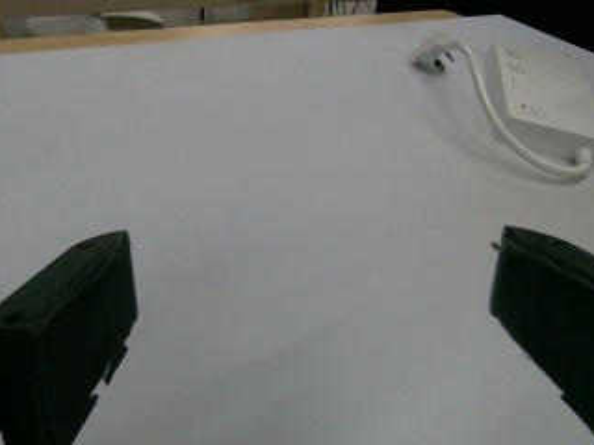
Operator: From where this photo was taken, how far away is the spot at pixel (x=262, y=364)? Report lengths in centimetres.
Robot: In camera coordinates, the spot at pixel (x=262, y=364) has a depth of 17.5 cm.
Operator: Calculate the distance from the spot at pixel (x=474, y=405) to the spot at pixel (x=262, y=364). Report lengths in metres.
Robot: Measured in 3D, the distance from the spot at pixel (x=474, y=405) to the spot at pixel (x=262, y=364) is 0.092 m.
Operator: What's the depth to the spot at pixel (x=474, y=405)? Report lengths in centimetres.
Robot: The spot at pixel (x=474, y=405) lies at roughly 17.6 cm from the camera.
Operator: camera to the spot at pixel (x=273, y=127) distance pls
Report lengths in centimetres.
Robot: Along the camera's viewing axis, the spot at pixel (x=273, y=127) is 32.0 cm out.
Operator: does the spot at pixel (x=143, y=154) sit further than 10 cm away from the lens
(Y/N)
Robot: Y.
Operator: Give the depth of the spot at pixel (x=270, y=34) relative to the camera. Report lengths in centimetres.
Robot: The distance between the lens and the spot at pixel (x=270, y=34) is 47.3 cm.
